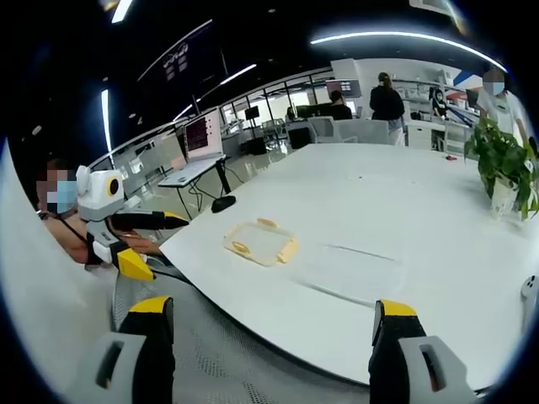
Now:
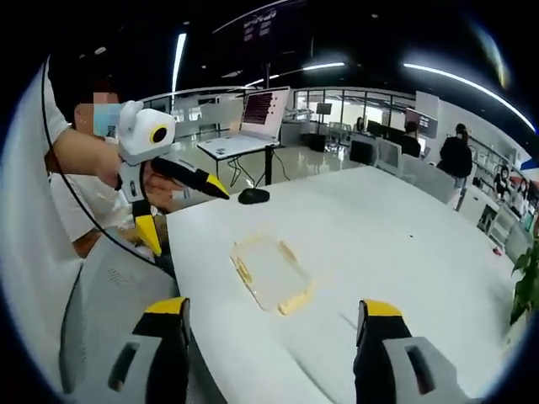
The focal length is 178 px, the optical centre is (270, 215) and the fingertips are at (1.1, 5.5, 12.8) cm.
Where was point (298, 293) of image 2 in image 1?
[286, 243]
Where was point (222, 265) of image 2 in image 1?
[220, 254]
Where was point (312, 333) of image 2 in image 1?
[312, 264]
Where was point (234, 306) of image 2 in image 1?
[242, 274]
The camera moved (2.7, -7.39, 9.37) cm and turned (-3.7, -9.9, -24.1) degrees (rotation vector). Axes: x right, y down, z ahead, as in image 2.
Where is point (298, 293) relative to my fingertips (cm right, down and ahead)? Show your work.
In image 1: (286, 243)
Lens distortion: too large to triangulate
Depth by eye ≈ 29.1 cm
Right of the camera ≈ 4.9 cm
Down from the camera ≈ 13.9 cm
From the fingertips = (right, down, depth) - fingertips = (4.9, 13.9, 29.1) - (1.1, 5.5, 12.8) = (3.8, 8.4, 16.3) cm
Is that point where the fingertips would close? no
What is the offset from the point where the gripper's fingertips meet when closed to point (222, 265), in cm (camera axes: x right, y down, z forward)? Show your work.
In image 1: (220, 254)
Lens distortion: small
With the camera's turn undone = (220, 254) rotated by (3.7, 9.9, 24.1) degrees = (243, 225)
Parallax in y = 225 - 265 = -40 px
Pixels from centre = 225 - 215 = 10 px
Depth = (focal length · move down - pixels from centre · move ahead) / parallax = (178 · (-7.39) - 10 · 9.37) / (-40) = (-1315.42 - 93.7) / (-40) = -1409.12 / (-40) = 35.2 cm
Right of the camera ≈ -10.1 cm
Down from the camera ≈ 10.6 cm
From the fingertips = (right, down, depth) - fingertips = (-10.1, 10.6, 35.2) - (1.1, 5.5, 12.8) = (-11.2, 5.1, 22.4) cm
Is that point where the fingertips would close? no
